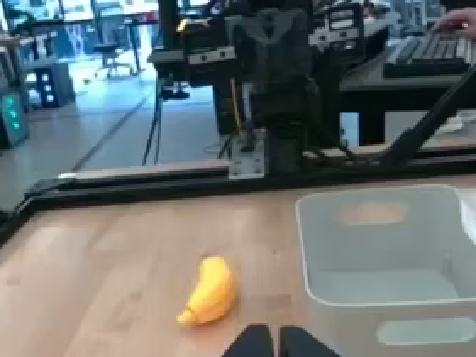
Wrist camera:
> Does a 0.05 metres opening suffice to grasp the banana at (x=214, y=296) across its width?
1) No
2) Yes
2
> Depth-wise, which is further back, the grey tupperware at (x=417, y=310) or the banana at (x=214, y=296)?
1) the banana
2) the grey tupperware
1
